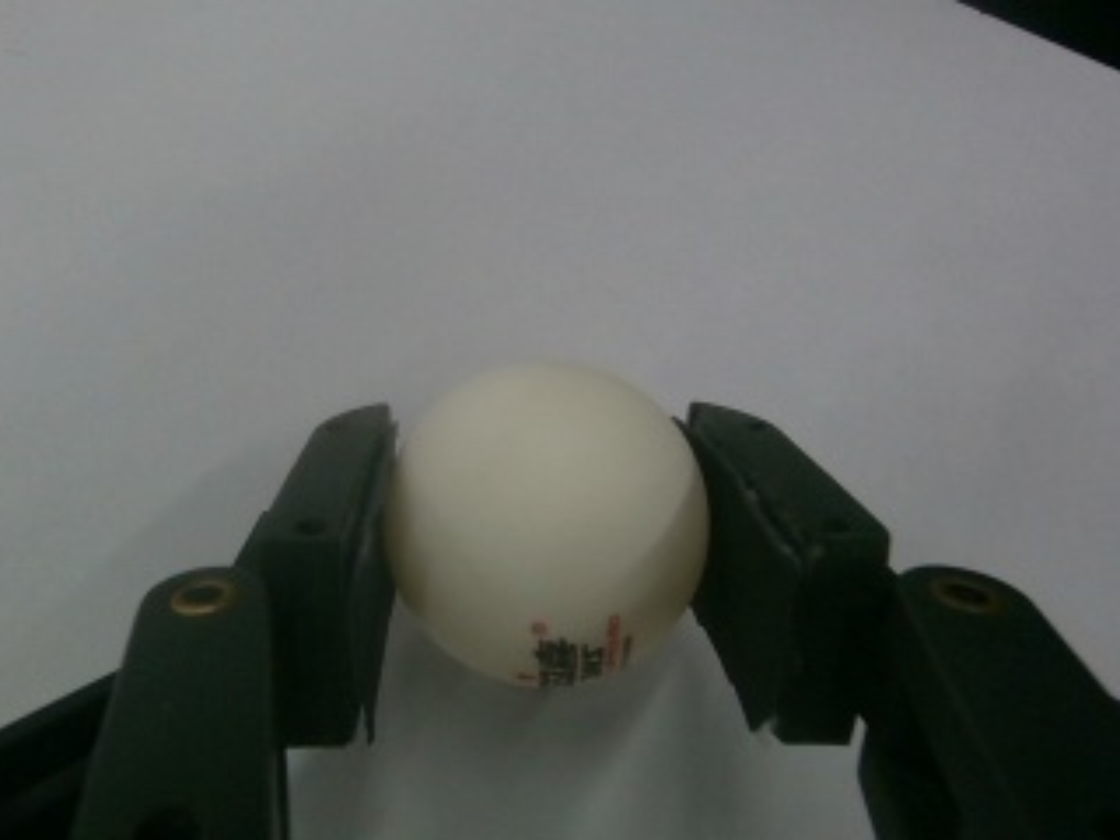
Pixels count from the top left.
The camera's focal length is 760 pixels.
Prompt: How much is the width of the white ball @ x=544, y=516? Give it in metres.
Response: 0.033 m

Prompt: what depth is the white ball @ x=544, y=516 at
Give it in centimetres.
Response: 6.8 cm

